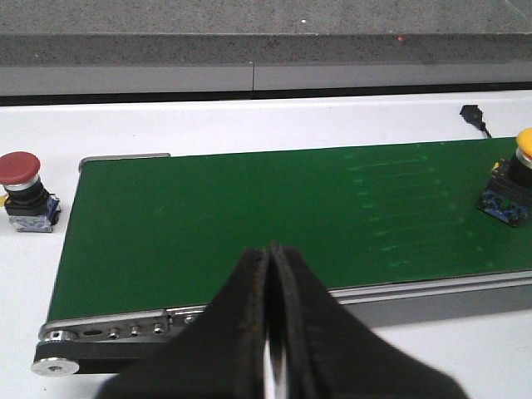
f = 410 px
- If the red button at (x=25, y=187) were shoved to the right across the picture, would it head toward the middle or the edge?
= the middle
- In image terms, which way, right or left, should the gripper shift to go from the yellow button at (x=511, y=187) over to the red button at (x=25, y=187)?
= left
